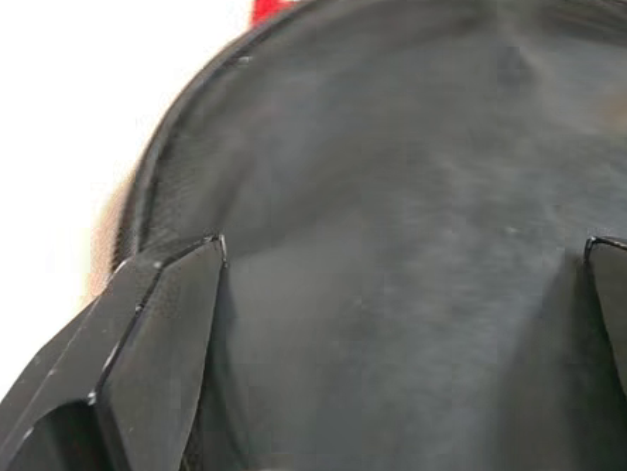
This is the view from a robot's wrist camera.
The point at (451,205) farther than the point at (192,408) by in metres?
about 0.030 m
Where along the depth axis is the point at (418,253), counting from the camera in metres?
about 0.108 m
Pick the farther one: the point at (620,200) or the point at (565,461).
the point at (620,200)
